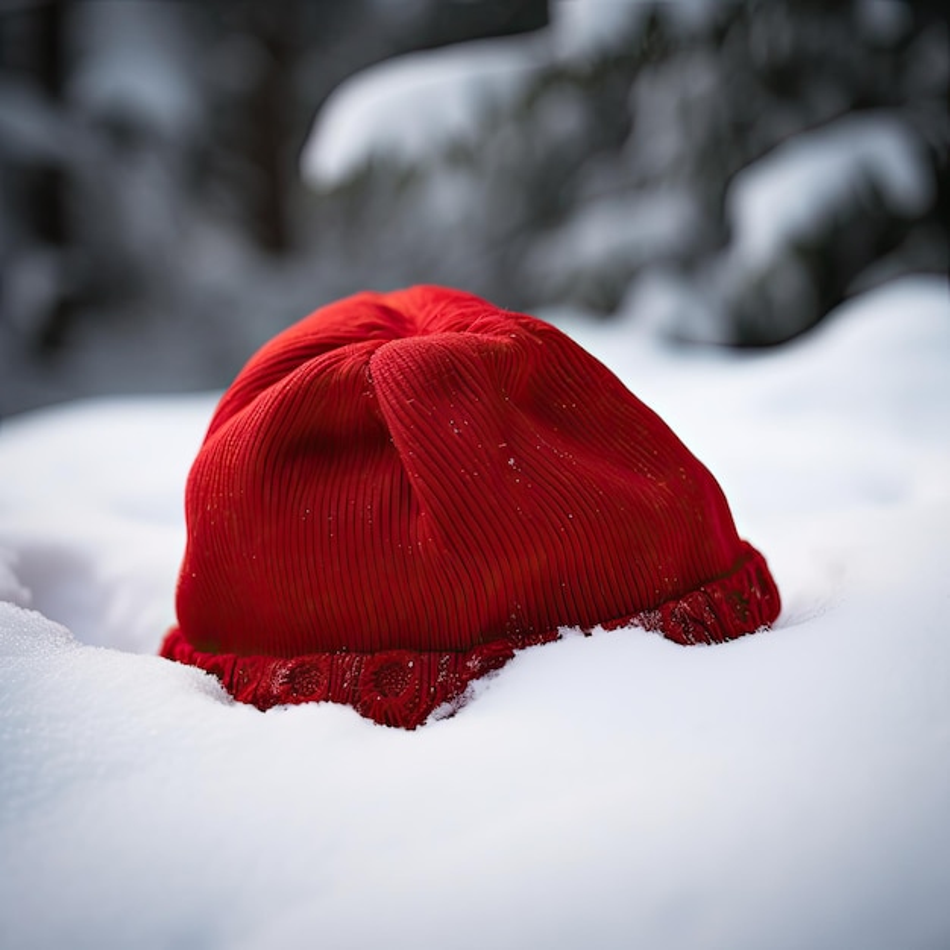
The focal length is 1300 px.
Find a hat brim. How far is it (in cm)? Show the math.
Pixel: (452, 674)
Opposite edges: (166, 656), (776, 601)
Size in pixels = √((776 − 166)² + (656 − 601)²) = 612 px
True size ≈ 22.9 cm
Distance from the camera = focal length × true size ÷ size in pixels = 1300 × 22.9 ÷ 612 = 48.6 cm
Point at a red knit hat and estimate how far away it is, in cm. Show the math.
Pixel: (440, 510)
Opposite edges: (190, 519), (723, 501)
Size in pixels = √((723 − 190)² + (519 − 501)²) = 533 px
True size ≈ 20.6 cm
Distance from the camera = focal length × true size ÷ size in pixels = 1300 × 20.6 ÷ 533 = 50.2 cm
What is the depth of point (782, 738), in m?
0.43
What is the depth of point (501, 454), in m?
0.50
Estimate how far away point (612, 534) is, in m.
0.50
